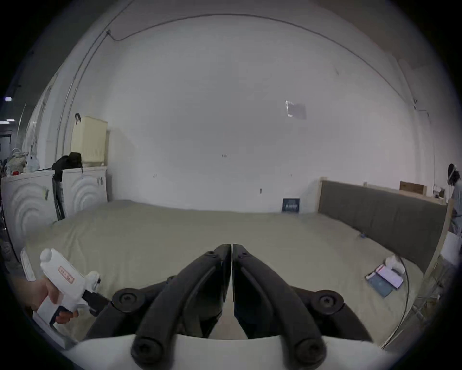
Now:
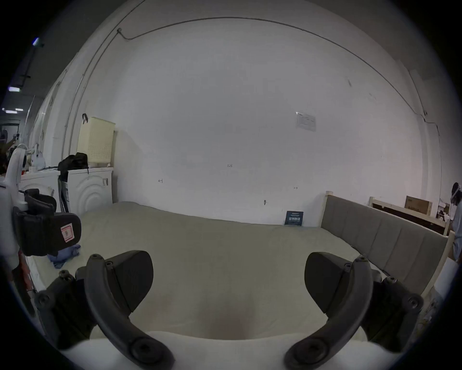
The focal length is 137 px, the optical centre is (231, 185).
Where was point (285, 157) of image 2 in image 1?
[278, 145]
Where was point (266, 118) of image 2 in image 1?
[258, 109]
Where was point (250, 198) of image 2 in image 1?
[245, 187]
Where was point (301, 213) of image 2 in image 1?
[297, 200]
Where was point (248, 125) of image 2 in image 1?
[240, 116]
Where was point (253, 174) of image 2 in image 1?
[247, 163]
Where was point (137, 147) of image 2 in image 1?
[130, 144]
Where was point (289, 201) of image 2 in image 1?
[283, 188]
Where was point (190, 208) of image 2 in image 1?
[186, 201]
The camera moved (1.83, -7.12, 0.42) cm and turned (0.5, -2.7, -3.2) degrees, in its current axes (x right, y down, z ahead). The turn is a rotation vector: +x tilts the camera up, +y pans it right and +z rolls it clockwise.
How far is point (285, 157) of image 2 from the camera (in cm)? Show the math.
Match in image 1: (278, 145)
Lens distortion: small
With the camera's turn undone = (278, 145) rotated by (-0.5, 2.7, 3.2) degrees = (287, 148)
Shift in y = 148 − 157 = -9 px, too small to triangulate
Depth ≈ 111.0 cm
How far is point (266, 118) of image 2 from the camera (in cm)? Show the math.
Match in image 1: (258, 109)
Lens distortion: too large to triangulate
Depth ≈ 108.0 cm
